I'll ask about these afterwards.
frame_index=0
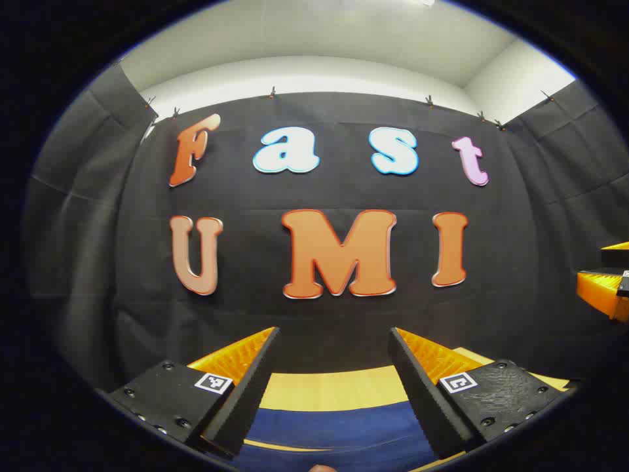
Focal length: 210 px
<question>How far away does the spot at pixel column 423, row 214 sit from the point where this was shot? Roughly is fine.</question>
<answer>681 mm</answer>
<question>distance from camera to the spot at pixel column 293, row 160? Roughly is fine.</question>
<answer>731 mm</answer>
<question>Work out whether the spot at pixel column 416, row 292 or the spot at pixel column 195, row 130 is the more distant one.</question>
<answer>the spot at pixel column 195, row 130</answer>
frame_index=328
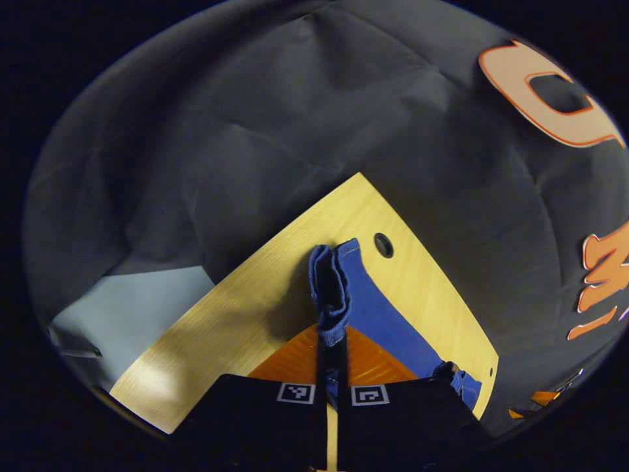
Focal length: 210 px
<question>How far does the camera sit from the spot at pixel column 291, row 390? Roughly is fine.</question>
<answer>63 mm</answer>
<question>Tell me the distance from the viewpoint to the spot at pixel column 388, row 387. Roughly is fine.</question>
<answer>60 mm</answer>
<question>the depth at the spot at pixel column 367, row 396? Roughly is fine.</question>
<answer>56 mm</answer>
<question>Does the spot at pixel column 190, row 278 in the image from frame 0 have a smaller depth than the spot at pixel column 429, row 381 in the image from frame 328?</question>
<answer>no</answer>
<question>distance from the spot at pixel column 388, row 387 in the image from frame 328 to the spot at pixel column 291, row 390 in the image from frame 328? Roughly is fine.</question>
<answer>39 mm</answer>
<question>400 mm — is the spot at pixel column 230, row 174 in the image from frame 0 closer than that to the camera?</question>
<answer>no</answer>
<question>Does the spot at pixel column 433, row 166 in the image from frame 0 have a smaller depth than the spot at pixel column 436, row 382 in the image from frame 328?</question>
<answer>no</answer>
